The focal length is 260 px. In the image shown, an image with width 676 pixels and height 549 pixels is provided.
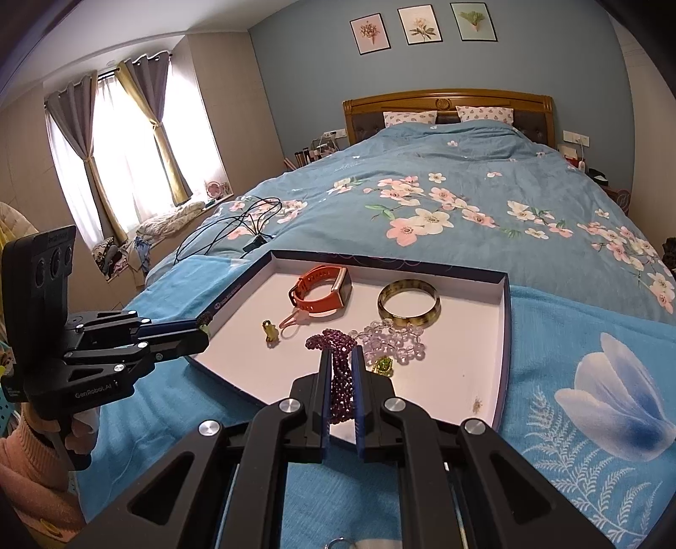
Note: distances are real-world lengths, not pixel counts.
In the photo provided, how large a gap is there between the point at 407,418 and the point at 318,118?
2796 mm

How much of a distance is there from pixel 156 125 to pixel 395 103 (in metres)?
2.191

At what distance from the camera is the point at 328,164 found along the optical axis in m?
1.331

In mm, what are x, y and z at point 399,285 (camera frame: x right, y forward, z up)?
(64, 270, 8)

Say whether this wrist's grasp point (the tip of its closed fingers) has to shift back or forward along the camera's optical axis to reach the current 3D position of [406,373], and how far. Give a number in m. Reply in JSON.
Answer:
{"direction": "forward", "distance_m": 0.065}

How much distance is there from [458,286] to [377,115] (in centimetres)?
217.1

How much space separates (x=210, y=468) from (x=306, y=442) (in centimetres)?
2.9

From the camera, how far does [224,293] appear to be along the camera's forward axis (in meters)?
0.295

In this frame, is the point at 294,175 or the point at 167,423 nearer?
the point at 167,423

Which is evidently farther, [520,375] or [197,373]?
[197,373]

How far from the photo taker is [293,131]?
2.426 m

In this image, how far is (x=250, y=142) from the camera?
2.282 m

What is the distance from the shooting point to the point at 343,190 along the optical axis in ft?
2.398

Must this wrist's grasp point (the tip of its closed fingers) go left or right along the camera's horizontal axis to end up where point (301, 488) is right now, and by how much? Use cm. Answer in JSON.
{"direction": "left", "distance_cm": 2.7}

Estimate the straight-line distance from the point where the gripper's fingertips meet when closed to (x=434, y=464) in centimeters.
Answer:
8.0

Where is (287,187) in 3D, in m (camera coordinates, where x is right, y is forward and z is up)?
(-0.239, 1.126, 0.489)

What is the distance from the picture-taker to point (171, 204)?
208.8 cm

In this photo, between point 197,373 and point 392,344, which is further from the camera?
point 197,373

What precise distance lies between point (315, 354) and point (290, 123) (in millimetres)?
2923

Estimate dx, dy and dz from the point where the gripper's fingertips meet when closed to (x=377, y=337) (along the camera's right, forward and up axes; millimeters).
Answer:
(32, 90, -2)

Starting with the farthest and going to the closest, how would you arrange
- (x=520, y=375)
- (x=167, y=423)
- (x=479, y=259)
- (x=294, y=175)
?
1. (x=294, y=175)
2. (x=479, y=259)
3. (x=167, y=423)
4. (x=520, y=375)

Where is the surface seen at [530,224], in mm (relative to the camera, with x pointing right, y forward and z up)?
(470, 496, 168)

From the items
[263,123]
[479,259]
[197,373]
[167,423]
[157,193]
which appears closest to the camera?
[167,423]

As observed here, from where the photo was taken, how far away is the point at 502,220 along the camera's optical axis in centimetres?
52.0

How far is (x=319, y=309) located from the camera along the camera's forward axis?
262 millimetres

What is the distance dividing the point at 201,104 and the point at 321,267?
8.363 feet

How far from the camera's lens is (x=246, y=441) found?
62 mm
